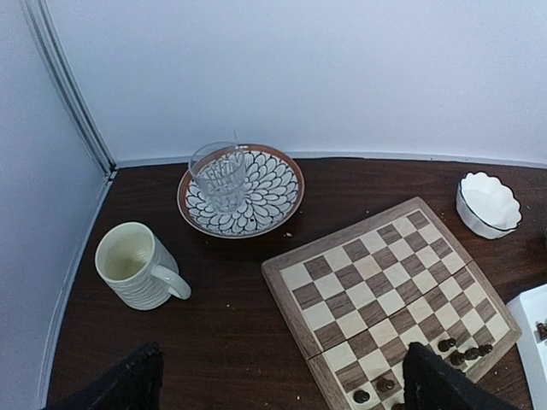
Question: After a 1000 mm push forward along its pointing axis, is the end effector still shy of the patterned saucer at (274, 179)? Return a boolean.
Answer: false

Question: How far must the arm move sideways so the gripper is aligned with the patterned saucer? Give it in millimetres.
Answer: 17 to the left

